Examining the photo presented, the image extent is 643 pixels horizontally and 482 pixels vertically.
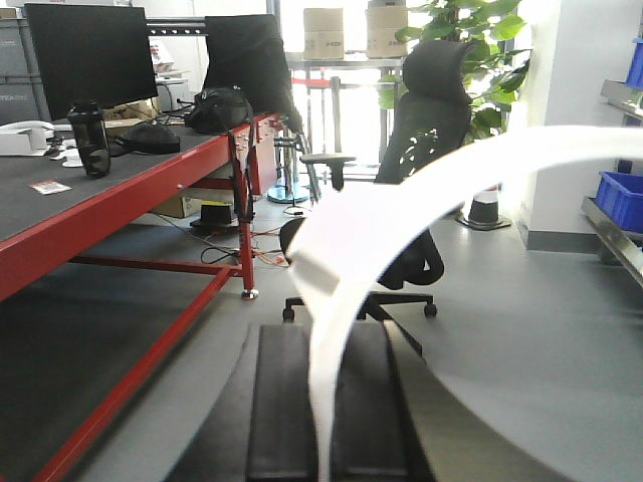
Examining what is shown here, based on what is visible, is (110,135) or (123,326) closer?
(110,135)

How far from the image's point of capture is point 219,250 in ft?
8.79

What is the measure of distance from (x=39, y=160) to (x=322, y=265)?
1.78m

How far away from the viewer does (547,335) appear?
191.4cm

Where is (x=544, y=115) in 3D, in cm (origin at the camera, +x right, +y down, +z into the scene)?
(106.2, -52.7, 239.1)

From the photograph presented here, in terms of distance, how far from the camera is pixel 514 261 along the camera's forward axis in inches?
97.99

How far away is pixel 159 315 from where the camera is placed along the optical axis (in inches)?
84.23

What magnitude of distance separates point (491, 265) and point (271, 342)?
8.290ft

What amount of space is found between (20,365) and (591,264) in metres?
2.49

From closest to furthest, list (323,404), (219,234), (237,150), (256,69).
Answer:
(323,404) < (237,150) < (256,69) < (219,234)

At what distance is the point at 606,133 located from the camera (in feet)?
0.29

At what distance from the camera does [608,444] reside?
4.702ft

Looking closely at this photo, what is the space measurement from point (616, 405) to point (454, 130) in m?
0.99

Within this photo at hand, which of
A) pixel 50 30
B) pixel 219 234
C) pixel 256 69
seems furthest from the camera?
pixel 219 234

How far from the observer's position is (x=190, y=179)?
165.4 cm

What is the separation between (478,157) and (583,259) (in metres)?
2.71

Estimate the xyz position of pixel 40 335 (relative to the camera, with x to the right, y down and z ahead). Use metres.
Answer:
(-1.124, 0.440, 2.049)

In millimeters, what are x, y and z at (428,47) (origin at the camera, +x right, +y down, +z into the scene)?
(379, -625, 1754)

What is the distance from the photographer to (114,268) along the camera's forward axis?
8.468ft

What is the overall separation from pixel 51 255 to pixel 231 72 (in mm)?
1412

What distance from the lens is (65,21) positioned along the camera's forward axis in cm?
143.5

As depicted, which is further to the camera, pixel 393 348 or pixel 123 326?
pixel 123 326
